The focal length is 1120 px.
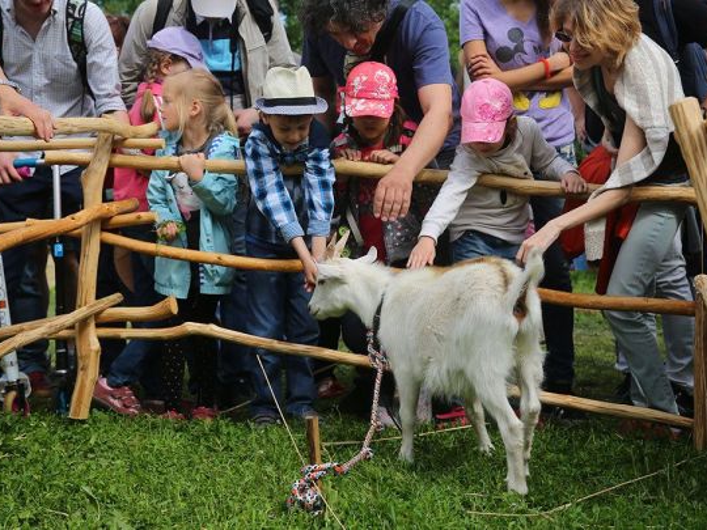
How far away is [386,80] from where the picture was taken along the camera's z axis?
579 centimetres

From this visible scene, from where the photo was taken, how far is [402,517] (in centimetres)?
440

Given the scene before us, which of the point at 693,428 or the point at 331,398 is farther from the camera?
the point at 331,398

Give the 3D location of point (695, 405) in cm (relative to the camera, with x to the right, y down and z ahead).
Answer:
(162, 66, 532)

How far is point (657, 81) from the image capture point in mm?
5153

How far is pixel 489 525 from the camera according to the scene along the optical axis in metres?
4.39

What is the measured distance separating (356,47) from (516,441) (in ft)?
7.96

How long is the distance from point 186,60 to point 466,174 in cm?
203

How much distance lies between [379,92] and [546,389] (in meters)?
1.91

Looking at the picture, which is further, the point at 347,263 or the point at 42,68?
the point at 42,68

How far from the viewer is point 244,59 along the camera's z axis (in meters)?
6.90

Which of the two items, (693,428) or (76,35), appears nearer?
(693,428)

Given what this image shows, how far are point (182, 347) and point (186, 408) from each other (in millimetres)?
372

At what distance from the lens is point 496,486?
4.78m

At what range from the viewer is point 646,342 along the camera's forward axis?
18.0 feet

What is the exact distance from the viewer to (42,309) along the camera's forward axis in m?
7.25

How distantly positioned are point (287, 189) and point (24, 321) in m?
2.11

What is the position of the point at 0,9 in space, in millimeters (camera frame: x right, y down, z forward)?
(-2121, -1535, 6754)

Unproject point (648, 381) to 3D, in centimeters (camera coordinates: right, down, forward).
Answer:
(145, 57, 554)

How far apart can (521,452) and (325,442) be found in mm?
1177

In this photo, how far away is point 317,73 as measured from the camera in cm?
658
